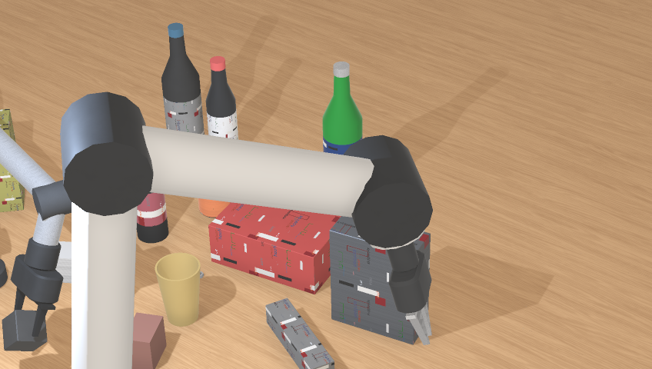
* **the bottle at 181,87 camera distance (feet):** 8.8
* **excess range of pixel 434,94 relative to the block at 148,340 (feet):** 2.4
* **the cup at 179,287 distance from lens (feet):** 7.6
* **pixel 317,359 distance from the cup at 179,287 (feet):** 0.9
